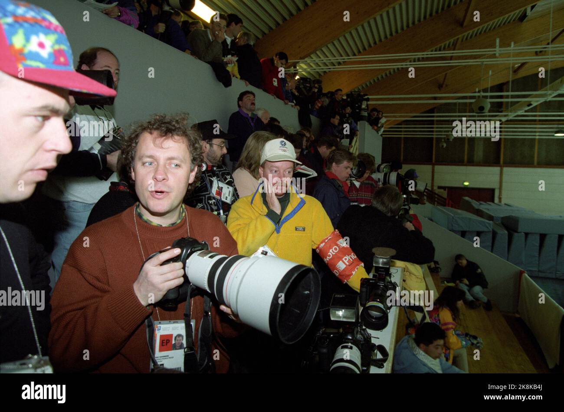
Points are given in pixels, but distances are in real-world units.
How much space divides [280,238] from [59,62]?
1.26 meters

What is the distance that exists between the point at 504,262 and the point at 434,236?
1408mm

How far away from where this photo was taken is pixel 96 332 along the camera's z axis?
2.91 ft

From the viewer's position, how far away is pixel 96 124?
1464 mm

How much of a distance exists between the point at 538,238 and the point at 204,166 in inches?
327

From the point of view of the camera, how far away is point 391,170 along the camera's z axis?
5.76 metres

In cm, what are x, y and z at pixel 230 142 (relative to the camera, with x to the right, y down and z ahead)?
(-50, -62, 325)

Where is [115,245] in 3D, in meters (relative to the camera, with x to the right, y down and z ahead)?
(-0.51, 0.12, 1.01)

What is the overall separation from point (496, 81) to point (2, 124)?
56.9 feet

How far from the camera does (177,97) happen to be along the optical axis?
247 centimetres

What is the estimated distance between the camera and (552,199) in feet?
50.3

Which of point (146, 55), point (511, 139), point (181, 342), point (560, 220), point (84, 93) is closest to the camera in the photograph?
point (84, 93)

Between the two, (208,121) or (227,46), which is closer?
(208,121)

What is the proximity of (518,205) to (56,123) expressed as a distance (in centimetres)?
1876

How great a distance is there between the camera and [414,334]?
2.50 metres

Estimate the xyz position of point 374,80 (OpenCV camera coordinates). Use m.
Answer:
(3.47, -4.71, 12.47)

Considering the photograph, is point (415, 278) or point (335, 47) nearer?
point (415, 278)

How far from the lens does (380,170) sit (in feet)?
19.0

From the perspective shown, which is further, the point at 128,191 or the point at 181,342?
the point at 128,191

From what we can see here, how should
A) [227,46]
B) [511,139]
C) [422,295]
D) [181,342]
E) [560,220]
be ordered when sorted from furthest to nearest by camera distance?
[511,139]
[560,220]
[227,46]
[422,295]
[181,342]

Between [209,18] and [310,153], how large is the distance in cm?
210

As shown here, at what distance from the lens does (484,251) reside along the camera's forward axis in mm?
6836

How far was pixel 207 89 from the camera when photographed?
9.63ft
